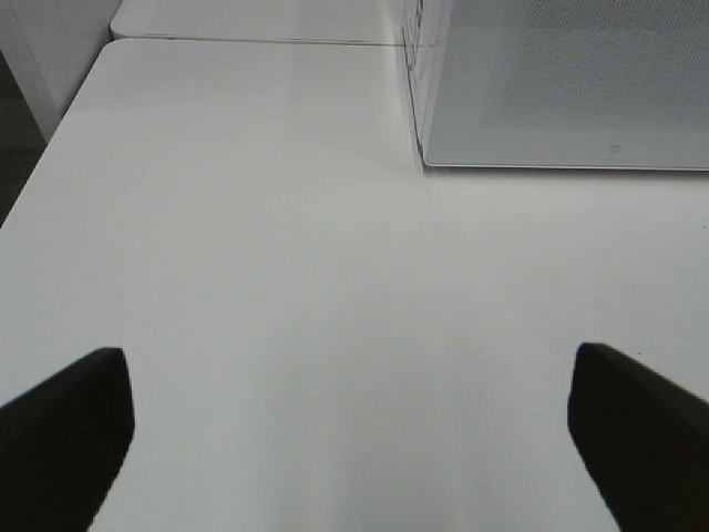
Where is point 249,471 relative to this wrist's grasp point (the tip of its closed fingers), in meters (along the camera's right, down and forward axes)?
(-0.063, 0.110, 0.220)

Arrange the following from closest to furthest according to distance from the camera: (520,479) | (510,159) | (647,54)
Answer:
(520,479)
(647,54)
(510,159)

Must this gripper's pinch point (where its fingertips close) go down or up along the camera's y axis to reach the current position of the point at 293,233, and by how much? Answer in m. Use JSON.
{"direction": "up", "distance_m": 0.039}

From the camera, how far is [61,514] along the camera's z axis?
93 millimetres

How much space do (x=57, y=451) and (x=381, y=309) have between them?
34.3 cm

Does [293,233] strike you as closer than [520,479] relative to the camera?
No

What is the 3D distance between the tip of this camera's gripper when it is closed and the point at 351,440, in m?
0.25

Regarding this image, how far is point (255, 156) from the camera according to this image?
0.54 m

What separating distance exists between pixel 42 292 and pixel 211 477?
0.21 m

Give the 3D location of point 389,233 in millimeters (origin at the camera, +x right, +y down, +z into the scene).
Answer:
(33, -8, 480)

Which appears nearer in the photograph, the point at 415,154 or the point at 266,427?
the point at 266,427

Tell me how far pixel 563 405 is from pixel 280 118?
0.39m

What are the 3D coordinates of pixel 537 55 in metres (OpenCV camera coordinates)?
(0.149, -0.149, 0.441)

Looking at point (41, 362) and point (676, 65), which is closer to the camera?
point (41, 362)

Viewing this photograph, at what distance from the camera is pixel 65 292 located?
428mm

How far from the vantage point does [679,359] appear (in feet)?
1.33

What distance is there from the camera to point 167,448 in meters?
0.35

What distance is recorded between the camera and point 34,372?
0.38 meters

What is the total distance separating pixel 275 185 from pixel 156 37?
31.7cm

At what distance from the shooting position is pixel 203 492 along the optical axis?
13.08 inches

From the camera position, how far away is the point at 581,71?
0.45m

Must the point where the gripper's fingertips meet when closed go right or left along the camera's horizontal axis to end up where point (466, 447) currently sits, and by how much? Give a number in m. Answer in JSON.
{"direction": "right", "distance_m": 0.074}

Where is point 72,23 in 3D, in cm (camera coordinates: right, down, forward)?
(-30.6, -23.9, 60.5)

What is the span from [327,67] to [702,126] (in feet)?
1.30

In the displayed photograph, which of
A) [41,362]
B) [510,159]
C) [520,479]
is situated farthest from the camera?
[510,159]

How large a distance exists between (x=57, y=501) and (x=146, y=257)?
0.38 metres

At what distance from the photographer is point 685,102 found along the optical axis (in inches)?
18.81
